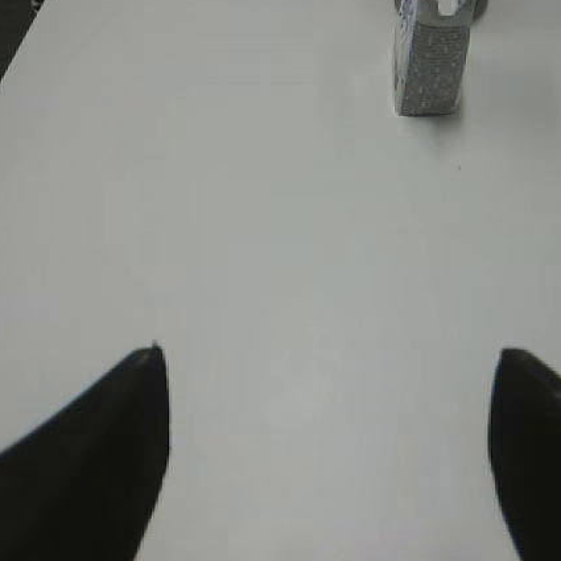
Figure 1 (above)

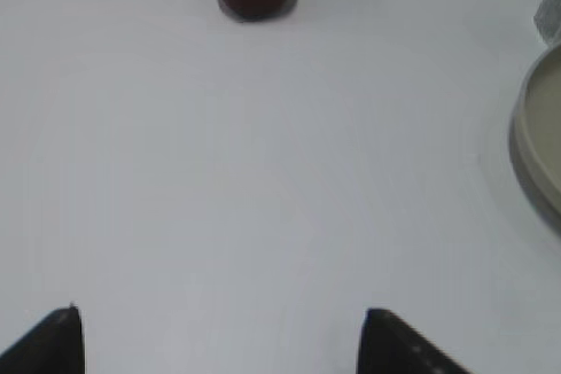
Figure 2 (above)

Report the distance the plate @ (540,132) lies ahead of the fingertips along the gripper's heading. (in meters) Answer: 0.293
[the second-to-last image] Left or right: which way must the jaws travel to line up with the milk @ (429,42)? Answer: right
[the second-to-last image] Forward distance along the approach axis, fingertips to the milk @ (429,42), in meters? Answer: 0.284
